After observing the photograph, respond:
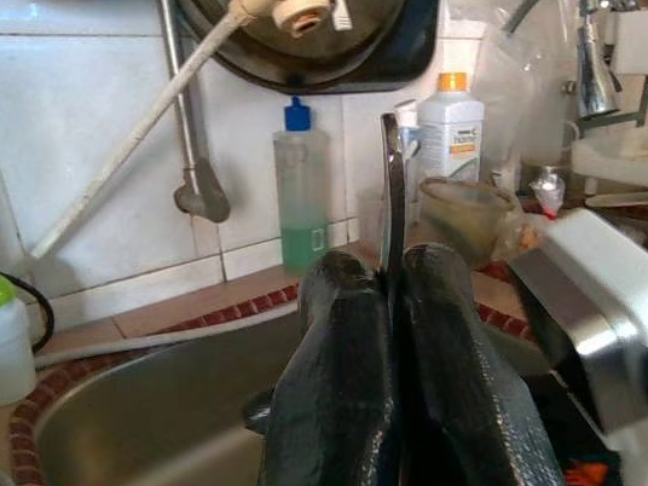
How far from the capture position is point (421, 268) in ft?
0.292

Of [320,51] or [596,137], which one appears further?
[596,137]

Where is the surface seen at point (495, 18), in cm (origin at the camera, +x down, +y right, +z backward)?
(-33.0, 25.2, -71.0)

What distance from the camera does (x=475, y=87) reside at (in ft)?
2.423

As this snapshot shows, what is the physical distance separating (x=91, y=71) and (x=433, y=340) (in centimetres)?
49.4

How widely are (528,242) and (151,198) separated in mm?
416

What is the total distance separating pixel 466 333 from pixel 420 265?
2.4 centimetres

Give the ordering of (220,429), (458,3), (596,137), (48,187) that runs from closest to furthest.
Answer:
(48,187)
(220,429)
(458,3)
(596,137)

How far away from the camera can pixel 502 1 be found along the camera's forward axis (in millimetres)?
691

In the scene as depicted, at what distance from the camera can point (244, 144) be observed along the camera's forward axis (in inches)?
22.77

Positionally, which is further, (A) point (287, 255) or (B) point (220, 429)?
(A) point (287, 255)

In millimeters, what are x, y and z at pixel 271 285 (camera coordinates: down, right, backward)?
(52, -63, -591)

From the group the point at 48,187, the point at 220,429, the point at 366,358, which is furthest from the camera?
the point at 220,429

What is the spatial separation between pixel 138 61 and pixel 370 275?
478 mm

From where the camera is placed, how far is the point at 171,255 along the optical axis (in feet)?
1.825

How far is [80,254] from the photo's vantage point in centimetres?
49.9

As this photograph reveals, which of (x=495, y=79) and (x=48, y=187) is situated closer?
(x=48, y=187)

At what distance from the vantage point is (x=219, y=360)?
1.676ft

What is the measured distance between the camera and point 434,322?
0.232 ft

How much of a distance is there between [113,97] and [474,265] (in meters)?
0.442

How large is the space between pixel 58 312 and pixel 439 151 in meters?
0.511

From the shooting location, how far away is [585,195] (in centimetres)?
86.7

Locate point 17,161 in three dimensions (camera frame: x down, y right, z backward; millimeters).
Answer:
(-73, -275, -451)
